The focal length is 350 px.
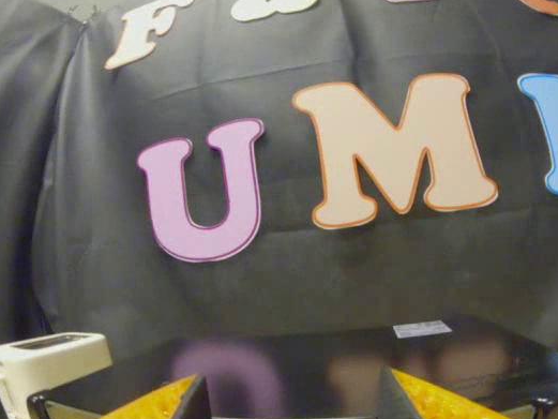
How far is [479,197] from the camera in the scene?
564 millimetres

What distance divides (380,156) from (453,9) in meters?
0.510

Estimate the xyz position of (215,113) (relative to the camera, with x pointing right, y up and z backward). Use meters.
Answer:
(-0.135, 0.237, -0.717)

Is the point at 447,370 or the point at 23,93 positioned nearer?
the point at 447,370

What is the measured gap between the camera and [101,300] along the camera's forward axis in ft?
2.299

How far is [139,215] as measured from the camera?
2.359 ft

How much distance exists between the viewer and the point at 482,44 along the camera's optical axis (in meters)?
0.603

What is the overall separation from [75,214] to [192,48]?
545 mm

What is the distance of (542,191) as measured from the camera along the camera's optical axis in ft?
1.758

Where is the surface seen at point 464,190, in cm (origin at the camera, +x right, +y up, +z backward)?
(33.3, 4.7, -57.3)

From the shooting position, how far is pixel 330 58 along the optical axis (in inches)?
26.58

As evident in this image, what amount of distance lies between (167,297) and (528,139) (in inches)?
32.17

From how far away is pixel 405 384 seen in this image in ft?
0.408

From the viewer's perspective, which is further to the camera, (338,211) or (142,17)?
(142,17)

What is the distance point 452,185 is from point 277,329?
0.441 metres

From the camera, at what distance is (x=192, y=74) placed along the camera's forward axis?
0.759m

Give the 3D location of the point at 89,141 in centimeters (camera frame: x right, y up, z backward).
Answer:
(-48.3, 20.8, -79.1)

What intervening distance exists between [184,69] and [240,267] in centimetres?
55.5

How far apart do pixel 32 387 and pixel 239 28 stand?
3.028 ft

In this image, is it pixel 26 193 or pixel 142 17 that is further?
pixel 142 17

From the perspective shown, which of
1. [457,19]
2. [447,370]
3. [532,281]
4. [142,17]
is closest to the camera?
[447,370]

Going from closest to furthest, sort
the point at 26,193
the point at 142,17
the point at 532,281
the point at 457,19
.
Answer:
the point at 532,281 < the point at 457,19 < the point at 26,193 < the point at 142,17

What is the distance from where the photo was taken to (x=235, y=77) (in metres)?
0.723
